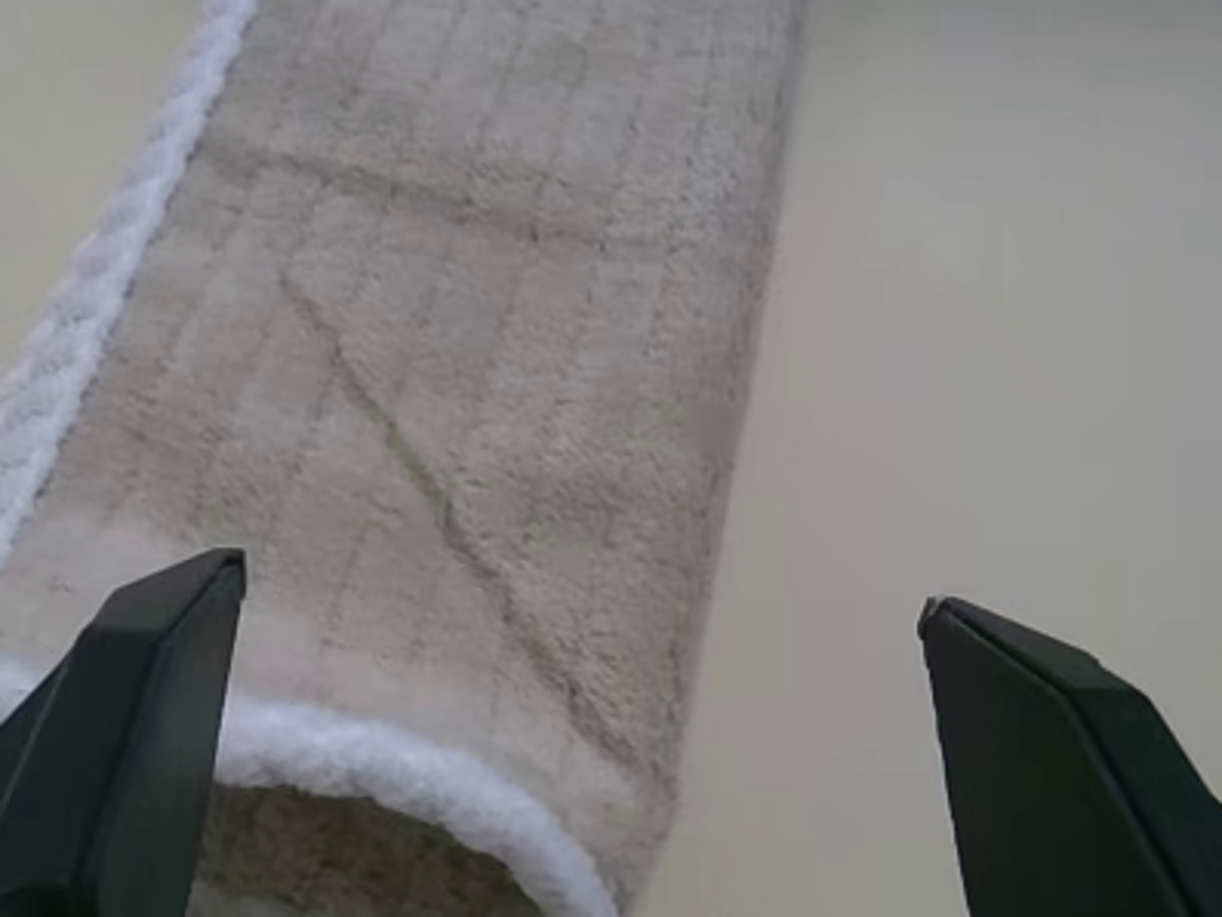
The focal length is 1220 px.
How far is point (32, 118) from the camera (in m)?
0.230
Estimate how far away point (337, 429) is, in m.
0.191
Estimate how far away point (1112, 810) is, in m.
0.089
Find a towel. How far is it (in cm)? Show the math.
Pixel: (395, 330)
Endpoints: (51, 310), (737, 426)
Size in the image = sqrt((737 - 51)^2 + (426 - 310)^2) = 696 px
Actual size: about 11.4 cm
Depth = focal length * actual size / size in the image = 1220 * 11.4 / 696 = 20.0 cm
